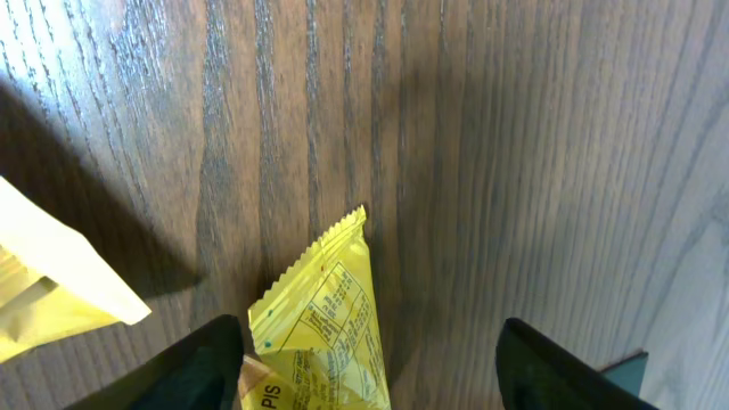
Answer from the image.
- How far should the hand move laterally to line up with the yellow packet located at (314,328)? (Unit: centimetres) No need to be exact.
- Left: 1 centimetre.
